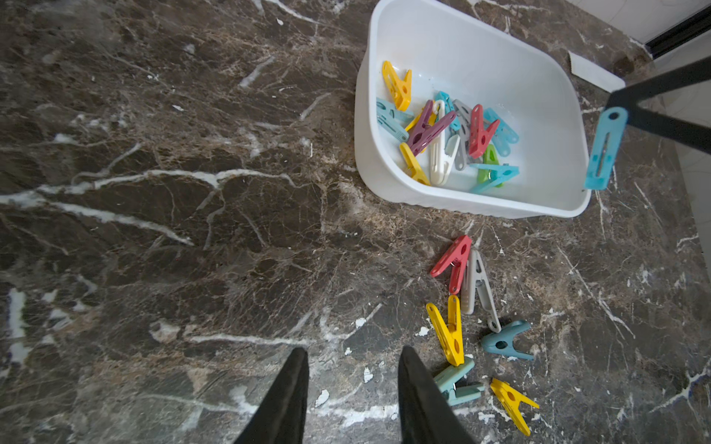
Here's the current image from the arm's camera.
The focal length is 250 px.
Operator: Horizontally in the image, is the yellow clothespin at 509,396 on the left or the right of the long yellow peg at 401,87? Answer in JSON.
Robot: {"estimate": "right"}
Operator: If the long yellow peg at 401,87 were slid to the yellow clothespin at 509,396, which way would it move in the image, down or up? Answer in JSON.
Robot: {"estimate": "down"}
Operator: In image terms, is the needed movement of the red peg at 455,258 to the left or to the right to align it with the gripper? Answer in JSON.
Robot: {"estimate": "left"}
Operator: in the photo, does the yellow clothespin at 509,396 have to go down or up to get to the red peg at 455,258? Answer in JSON.
Robot: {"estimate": "up"}
